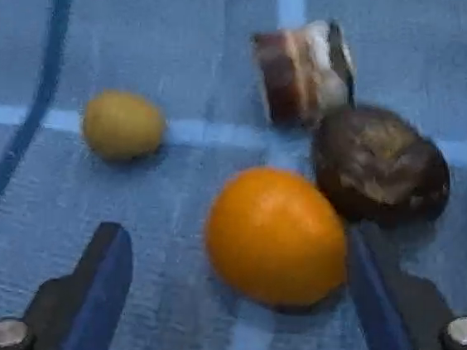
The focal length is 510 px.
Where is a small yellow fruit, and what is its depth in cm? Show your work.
Pixel: (124, 125)
Opposite edges: (81, 125), (165, 125)
Size in the image = 165 − 81 = 84 px
Physical size ≈ 2.9 cm
Depth = focal length × physical size ÷ size in the image = 510 × 2.9 ÷ 84 = 17.6 cm
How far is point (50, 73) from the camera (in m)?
0.212
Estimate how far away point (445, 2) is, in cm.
18.8
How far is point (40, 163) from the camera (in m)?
0.183
